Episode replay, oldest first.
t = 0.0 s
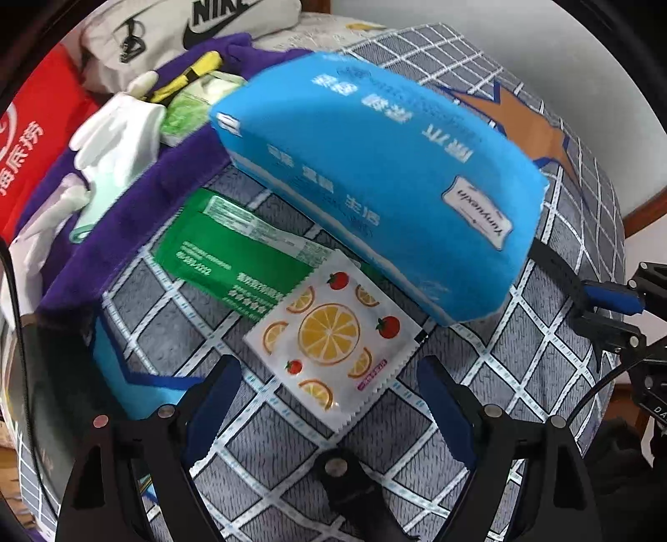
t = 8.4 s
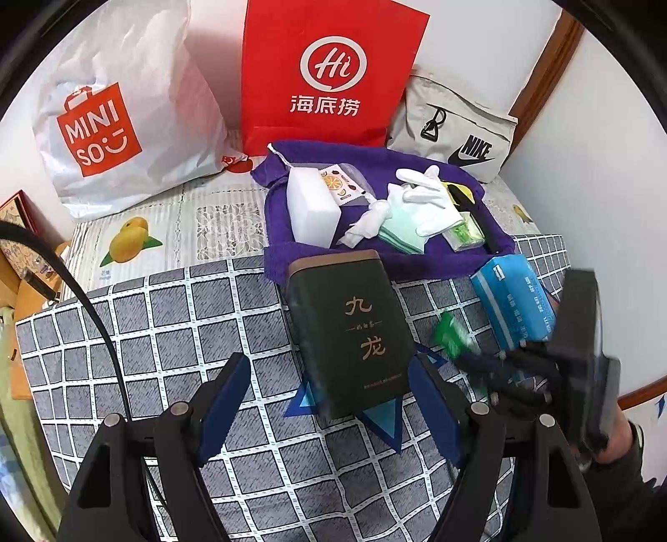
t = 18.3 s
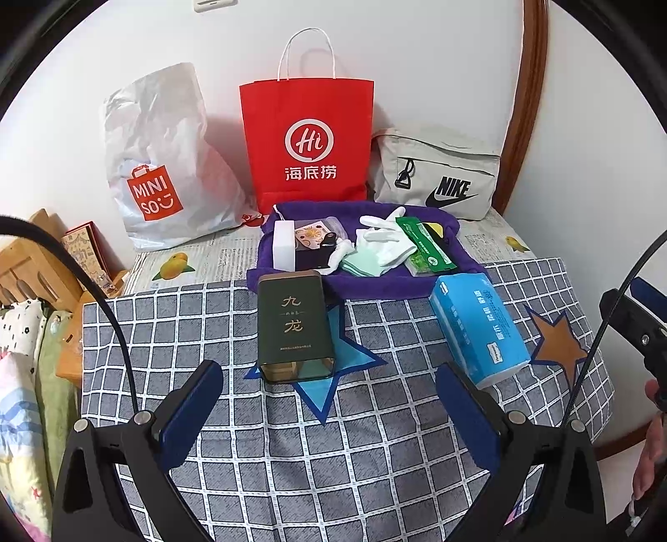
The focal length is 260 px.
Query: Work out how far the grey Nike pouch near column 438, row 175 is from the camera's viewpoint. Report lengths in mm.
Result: 457 mm
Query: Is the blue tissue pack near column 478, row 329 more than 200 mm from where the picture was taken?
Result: yes
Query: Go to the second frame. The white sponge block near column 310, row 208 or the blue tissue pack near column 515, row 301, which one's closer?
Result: the white sponge block
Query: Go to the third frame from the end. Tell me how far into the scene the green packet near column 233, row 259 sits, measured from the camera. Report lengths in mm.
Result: 129 mm
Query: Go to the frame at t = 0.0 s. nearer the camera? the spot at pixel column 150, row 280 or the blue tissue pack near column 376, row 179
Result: the blue tissue pack near column 376, row 179
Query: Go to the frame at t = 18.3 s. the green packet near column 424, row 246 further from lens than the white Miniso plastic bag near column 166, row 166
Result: yes
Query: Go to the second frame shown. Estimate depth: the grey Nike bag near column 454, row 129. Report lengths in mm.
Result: 341 mm
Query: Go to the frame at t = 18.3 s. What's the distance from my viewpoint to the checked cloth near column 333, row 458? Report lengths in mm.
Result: 228 mm
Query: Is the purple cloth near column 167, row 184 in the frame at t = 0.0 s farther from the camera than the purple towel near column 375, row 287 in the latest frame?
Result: no
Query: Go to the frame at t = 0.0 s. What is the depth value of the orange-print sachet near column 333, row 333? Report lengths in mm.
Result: 117 mm
